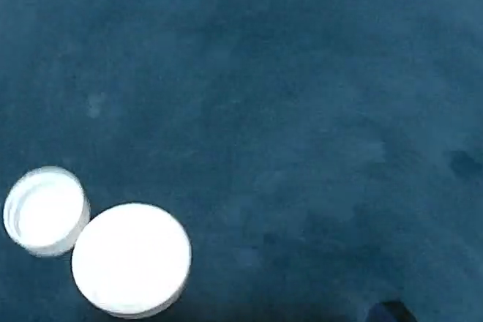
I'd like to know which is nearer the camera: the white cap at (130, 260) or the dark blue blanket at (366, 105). white cap
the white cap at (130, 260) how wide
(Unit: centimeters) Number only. 4.0
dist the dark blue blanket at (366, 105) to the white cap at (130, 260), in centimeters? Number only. 12.4
